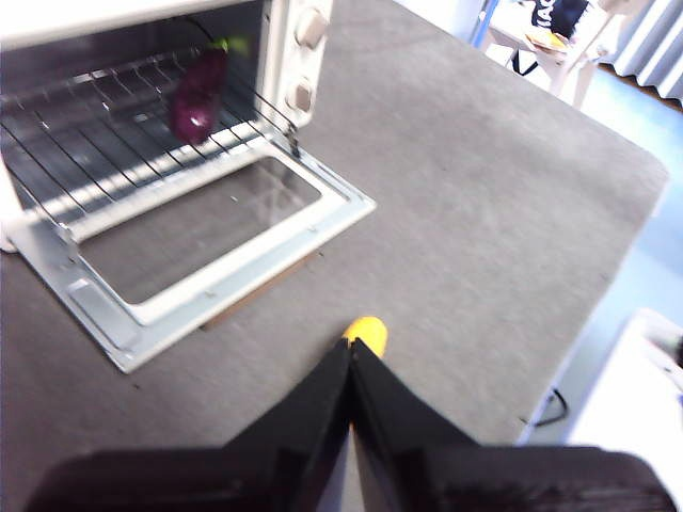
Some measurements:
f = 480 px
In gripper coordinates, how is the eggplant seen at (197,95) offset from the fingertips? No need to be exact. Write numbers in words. left fourteen centimetres, up five centimetres, forward thirty-eight centimetres
